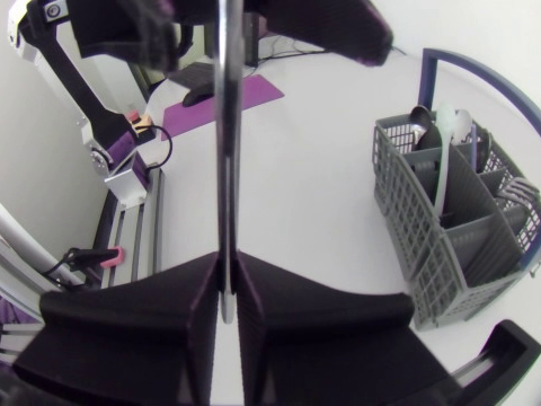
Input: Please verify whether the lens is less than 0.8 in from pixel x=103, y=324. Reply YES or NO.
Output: NO
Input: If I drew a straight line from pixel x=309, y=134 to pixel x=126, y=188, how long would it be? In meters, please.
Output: Roughly 0.356 m
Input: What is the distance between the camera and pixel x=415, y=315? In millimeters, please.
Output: Roughly 225 mm
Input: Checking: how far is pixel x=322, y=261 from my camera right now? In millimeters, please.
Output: Roughly 306 mm
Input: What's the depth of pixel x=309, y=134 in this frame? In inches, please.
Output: Roughly 19.4 in
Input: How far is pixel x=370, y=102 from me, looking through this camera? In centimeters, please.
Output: Roughly 54.1 cm
